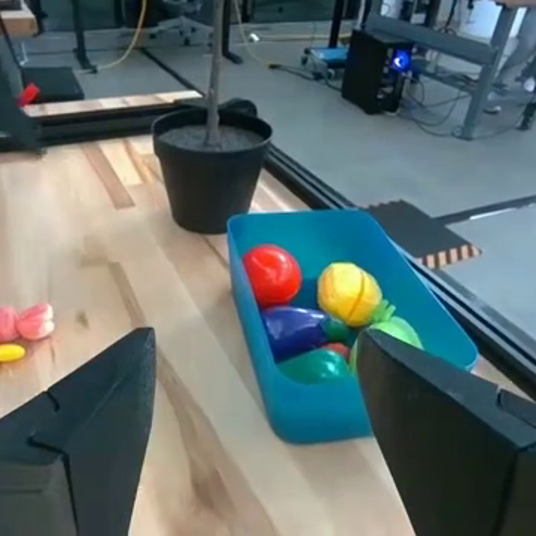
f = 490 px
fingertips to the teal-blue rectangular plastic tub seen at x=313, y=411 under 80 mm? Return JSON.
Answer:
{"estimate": false}
